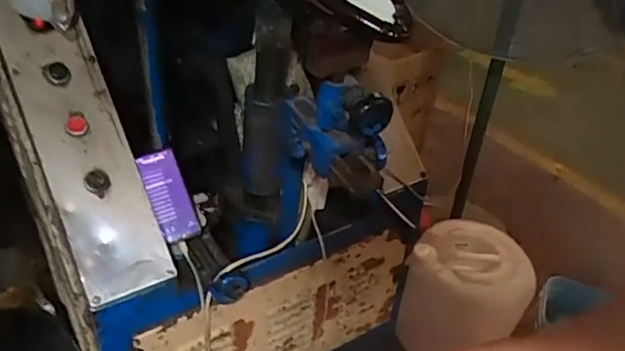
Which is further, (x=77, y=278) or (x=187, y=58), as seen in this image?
(x=187, y=58)

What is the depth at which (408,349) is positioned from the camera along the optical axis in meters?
1.475

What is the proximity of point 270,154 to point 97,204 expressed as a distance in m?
0.273

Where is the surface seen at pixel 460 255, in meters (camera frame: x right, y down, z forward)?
(0.384, 0.209, 1.400)

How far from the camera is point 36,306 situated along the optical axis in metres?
1.032

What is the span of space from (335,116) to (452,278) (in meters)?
0.774

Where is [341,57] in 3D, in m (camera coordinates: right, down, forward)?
(0.037, -0.153, 0.700)

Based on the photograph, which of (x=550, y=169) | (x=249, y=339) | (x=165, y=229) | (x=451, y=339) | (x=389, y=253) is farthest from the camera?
(x=550, y=169)

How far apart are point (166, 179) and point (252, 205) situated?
0.166m

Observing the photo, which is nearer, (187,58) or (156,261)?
(156,261)

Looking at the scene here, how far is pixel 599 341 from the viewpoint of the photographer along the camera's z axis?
262 millimetres

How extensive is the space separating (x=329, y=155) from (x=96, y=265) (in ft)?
1.256

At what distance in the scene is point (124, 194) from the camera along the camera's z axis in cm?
83.2

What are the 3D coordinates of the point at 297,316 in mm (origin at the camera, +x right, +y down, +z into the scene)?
(-29, 270, 1050)

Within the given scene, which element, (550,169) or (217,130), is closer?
(217,130)

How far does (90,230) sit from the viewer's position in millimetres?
804

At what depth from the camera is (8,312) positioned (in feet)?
3.365

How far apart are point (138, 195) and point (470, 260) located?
0.884 meters

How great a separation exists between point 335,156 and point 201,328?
40.7 cm

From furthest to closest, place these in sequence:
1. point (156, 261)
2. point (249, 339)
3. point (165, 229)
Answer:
point (249, 339) > point (165, 229) > point (156, 261)

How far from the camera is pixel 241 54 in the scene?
922 millimetres

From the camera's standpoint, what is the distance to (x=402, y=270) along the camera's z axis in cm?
128.5

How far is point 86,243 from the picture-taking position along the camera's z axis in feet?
2.626
